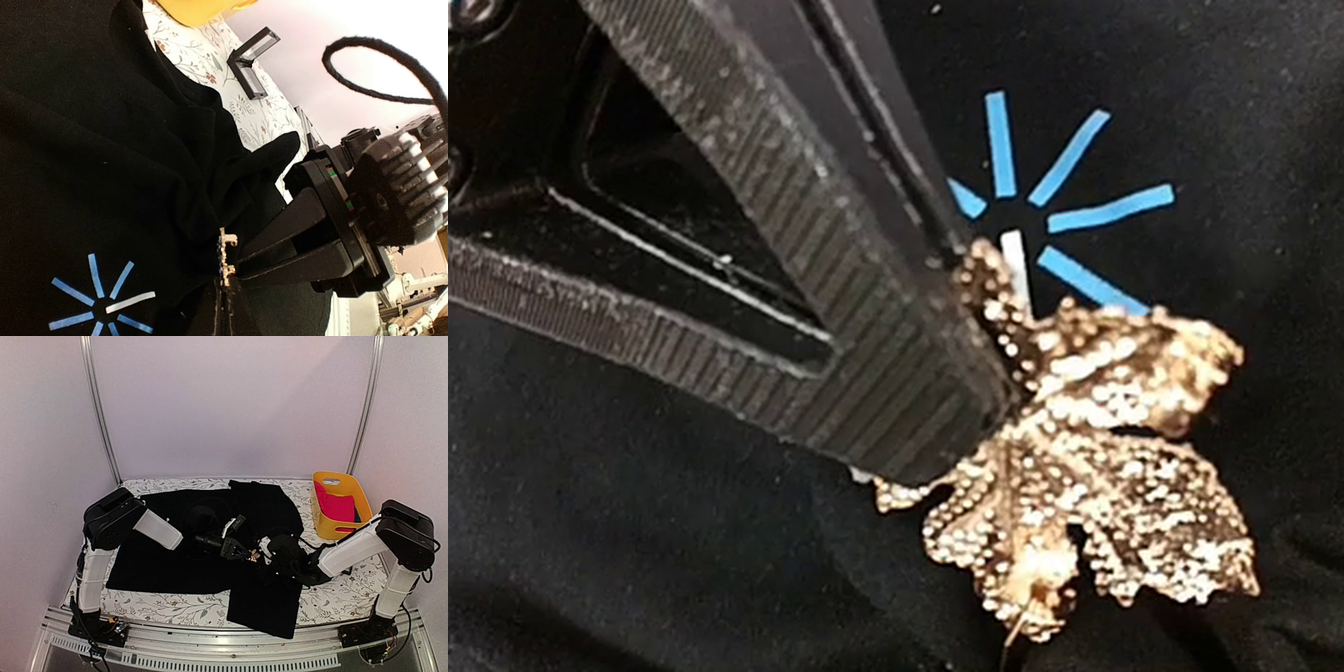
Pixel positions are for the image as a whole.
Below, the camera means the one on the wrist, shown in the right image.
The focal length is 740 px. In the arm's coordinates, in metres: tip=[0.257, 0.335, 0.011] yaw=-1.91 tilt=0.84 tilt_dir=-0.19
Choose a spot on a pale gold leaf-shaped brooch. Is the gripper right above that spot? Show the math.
Pale gold leaf-shaped brooch: pixel (1103, 455)
Going straight down, the gripper lands at: (1005, 655)
Error right in the image ≈ 0.015 m
Error up in the image ≈ 0.022 m
Image right, in the arm's axes = (cos(yaw), sin(yaw)) = (cos(-1.91), sin(-1.91)) = (-0.333, -0.943)
Image up, in the arm's axes = (-sin(yaw), cos(yaw)) = (0.943, -0.333)
Move = error right × image right + error up × image up = 0.015 × (-0.333, -0.943) + 0.022 × (0.943, -0.333) = (0.016, -0.021) m
New position = tip + move = (0.257, 0.335) + (0.016, -0.021) = (0.273, 0.314) m
Length of the move = √(0.016² + (-0.021)²) = 0.026 m
Lined up (within 0.02 m)? 0.026 ≥ 0.02, so no
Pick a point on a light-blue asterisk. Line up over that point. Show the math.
Light-blue asterisk: pixel (1037, 192)
Going straight down, the gripper lands at: (1005, 655)
Error right in the image ≈ 0.007 m
Error up in the image ≈ 0.071 m
Image right, in the arm's axes = (cos(yaw), sin(yaw)) = (cos(-1.91), sin(-1.91)) = (-0.333, -0.943)
Image up, in the arm's axes = (-sin(yaw), cos(yaw)) = (0.943, -0.333)
Move = error right × image right + error up × image up = 0.007 × (-0.333, -0.943) + 0.071 × (0.943, -0.333) = (0.065, -0.030) m
New position = tip + move = (0.257, 0.335) + (0.065, -0.030) = (0.322, 0.305) m
Length of the move = √(0.065² + (-0.030)²) = 0.072 m
Lined up before the move (within 0.02 m)? 0.072 ≥ 0.02, so no
